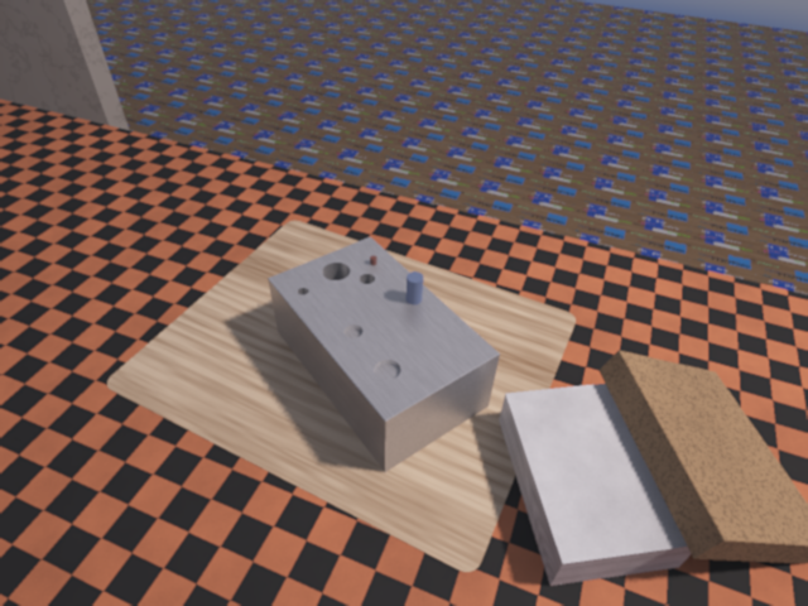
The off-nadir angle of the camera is 46°.
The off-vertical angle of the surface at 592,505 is 90°.
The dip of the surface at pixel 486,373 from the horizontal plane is 90°.
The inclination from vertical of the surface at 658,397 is 68°.
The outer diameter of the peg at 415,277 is 1.2 centimetres.
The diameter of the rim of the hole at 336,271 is 2.2 centimetres.
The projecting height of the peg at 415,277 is 2.2 centimetres.
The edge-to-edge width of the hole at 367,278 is 1.2 centimetres.
